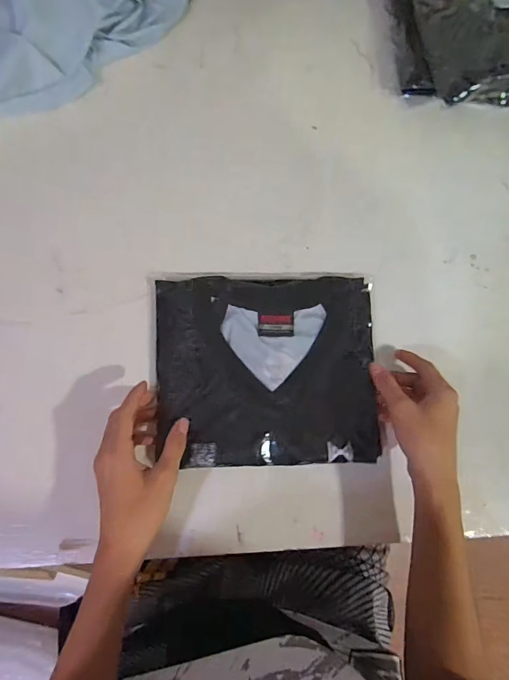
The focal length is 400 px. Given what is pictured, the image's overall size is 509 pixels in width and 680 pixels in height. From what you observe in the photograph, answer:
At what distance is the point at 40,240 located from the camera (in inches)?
17.80

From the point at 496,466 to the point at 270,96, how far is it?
1.739 ft

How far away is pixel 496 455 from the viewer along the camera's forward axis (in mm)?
453

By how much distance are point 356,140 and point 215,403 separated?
1.179 ft

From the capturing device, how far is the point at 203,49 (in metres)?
0.537

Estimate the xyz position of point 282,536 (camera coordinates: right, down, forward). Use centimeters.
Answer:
(2.9, 21.0, 40.8)

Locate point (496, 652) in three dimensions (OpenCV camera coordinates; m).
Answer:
(0.772, 0.998, 1.177)

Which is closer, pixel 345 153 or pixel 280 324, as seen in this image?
pixel 280 324

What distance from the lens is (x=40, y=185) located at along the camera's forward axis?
1.521 ft

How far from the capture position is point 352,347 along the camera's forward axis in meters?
0.448

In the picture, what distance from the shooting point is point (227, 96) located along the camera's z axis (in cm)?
53.3

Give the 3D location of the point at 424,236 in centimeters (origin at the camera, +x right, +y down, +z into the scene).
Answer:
(20.6, -12.2, 49.5)

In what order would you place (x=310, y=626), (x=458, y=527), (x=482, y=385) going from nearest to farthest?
1. (x=458, y=527)
2. (x=310, y=626)
3. (x=482, y=385)

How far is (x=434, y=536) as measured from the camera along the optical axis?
0.347 m

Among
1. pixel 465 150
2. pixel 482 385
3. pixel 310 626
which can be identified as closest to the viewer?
pixel 310 626

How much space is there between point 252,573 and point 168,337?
289mm

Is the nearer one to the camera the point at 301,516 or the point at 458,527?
the point at 458,527

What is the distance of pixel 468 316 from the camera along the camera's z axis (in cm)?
48.7

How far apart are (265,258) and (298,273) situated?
47 millimetres

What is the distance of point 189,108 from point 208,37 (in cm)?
9.8

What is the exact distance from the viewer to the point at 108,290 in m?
0.454

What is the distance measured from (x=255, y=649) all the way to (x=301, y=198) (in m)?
0.476

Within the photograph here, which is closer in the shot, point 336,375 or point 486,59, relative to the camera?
point 336,375
